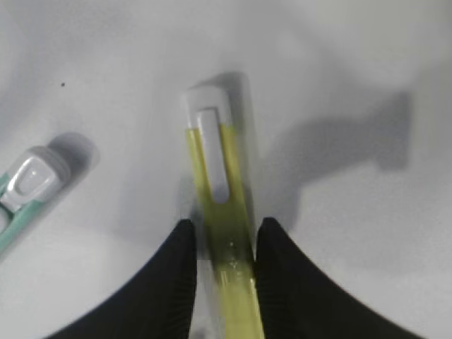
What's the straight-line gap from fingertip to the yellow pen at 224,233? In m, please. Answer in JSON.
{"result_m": 0.005}
